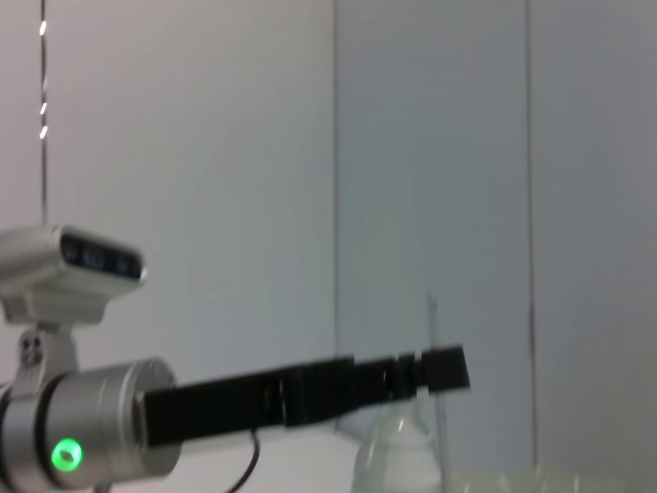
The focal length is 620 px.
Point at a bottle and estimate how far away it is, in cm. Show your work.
Pixel: (397, 461)
Endpoints: (361, 446), (434, 446)
Size in pixels = 434 − 361 = 73 px
Actual size ≈ 4.4 cm
Distance = focal length × actual size ÷ size in pixels = 620 × 4.4 ÷ 73 = 37.4 cm
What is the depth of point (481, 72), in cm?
66.5
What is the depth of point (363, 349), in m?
0.875
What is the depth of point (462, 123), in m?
0.693
